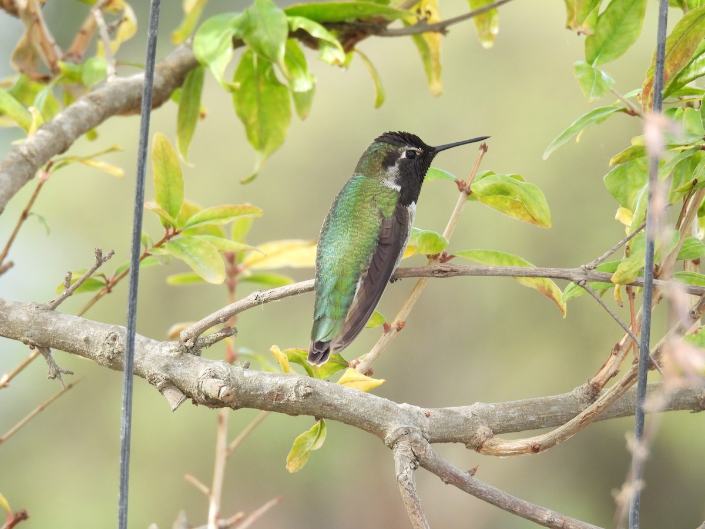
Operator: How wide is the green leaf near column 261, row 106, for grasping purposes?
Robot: It's about 0.018 m across.
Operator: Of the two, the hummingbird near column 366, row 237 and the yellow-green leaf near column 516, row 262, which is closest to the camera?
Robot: The yellow-green leaf is closer.
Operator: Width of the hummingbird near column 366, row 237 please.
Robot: Best guess: 0.028 m.
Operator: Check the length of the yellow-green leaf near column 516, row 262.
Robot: Roughly 0.033 m at its longest.
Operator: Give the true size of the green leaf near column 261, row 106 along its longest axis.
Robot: Looks like 0.043 m.
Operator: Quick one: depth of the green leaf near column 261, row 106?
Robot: Roughly 0.360 m from the viewpoint.
